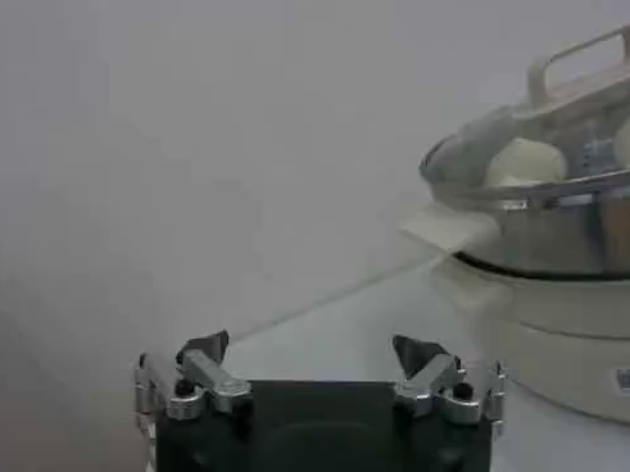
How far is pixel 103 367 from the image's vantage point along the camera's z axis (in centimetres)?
72.9

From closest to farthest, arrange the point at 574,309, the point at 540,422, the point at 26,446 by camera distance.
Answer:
the point at 574,309, the point at 540,422, the point at 26,446

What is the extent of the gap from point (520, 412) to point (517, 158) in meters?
0.245

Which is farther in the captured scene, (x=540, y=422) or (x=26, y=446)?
(x=26, y=446)

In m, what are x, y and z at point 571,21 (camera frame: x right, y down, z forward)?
(0.358, -0.301, 0.611)

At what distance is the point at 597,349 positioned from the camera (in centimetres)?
32.5

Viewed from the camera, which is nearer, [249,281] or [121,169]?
[121,169]

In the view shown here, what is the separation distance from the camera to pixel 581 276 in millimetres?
297

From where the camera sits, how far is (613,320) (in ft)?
1.001

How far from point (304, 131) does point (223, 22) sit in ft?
0.604

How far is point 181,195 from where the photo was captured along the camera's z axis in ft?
2.107

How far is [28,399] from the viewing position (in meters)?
0.738

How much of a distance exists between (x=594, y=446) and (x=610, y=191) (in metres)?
0.214

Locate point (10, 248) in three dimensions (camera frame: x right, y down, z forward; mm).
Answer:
(-484, 19, 642)

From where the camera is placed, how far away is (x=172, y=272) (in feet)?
2.238

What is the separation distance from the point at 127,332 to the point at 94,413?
0.193 metres

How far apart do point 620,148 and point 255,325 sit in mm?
553

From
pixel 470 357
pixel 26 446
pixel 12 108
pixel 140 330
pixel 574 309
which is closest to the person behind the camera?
pixel 574 309

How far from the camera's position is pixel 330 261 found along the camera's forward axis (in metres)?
0.699

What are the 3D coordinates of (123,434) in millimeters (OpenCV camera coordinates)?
(-365, 378, 782)

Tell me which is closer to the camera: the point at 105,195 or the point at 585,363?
the point at 585,363

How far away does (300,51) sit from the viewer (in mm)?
592

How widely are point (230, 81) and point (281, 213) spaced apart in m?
0.209
